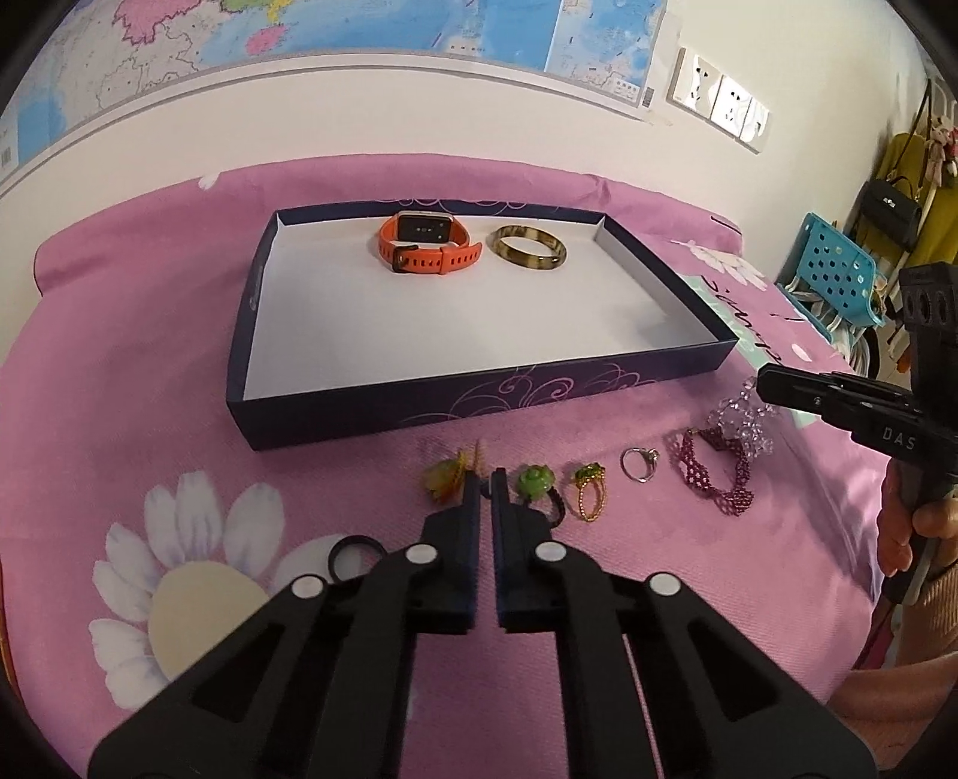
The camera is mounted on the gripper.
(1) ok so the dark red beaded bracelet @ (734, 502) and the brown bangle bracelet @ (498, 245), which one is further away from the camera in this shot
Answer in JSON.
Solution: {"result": "brown bangle bracelet"}
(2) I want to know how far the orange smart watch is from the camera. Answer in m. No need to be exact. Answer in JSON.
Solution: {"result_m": 0.26}
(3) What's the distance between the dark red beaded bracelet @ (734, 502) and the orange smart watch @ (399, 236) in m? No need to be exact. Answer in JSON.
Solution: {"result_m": 0.29}
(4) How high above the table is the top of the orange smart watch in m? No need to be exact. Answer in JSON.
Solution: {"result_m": 0.02}
